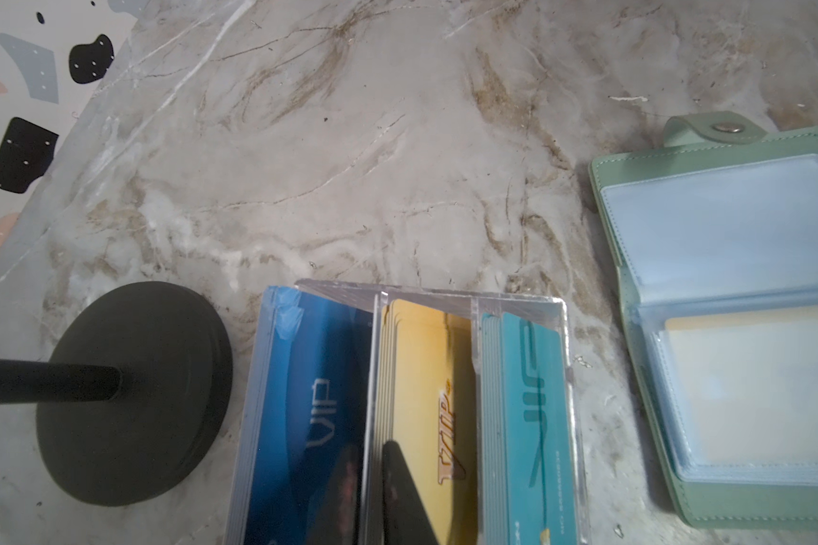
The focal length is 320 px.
Is the mint-green card holder at (715, 206) within reach for the gripper fingertips if they can only go 380 millimetres in a straight line? Write 1 for yes and 0 for no.
Answer: 1
Which horizontal direction in the frame leads the golden yellow credit card to the mint-green card holder at (715, 206)?
Answer: right
On screen, relative to the golden yellow credit card, is the mint-green card holder at (715, 206) up or down?
Answer: up
Along the gripper's pointing axis, does a displacement of 8 millimetres leave the fingertips short of the plane level with the golden yellow credit card? Write 1 for yes and 0 for no.
Answer: 1
